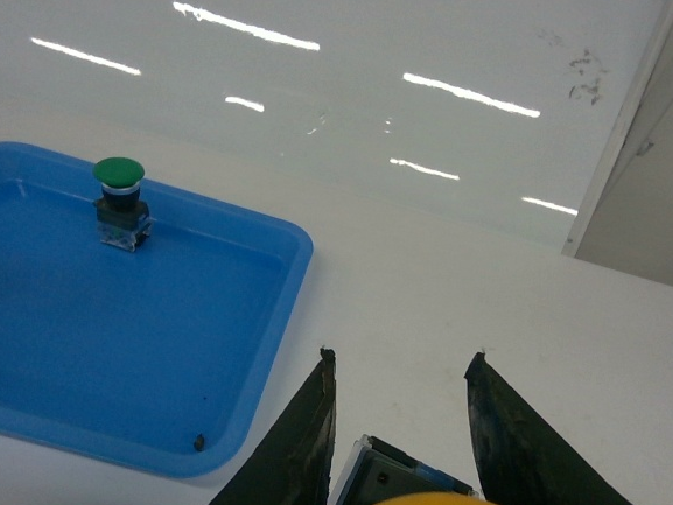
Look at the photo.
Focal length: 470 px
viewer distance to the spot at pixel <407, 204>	61.7 centimeters
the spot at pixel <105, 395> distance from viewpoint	31.7 centimeters
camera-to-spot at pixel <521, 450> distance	7.1 centimeters
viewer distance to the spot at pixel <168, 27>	57.0 centimeters
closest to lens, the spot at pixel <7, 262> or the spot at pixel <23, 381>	the spot at pixel <23, 381>
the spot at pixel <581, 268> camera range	58.9 centimeters
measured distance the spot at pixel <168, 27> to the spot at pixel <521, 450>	62.5 centimeters
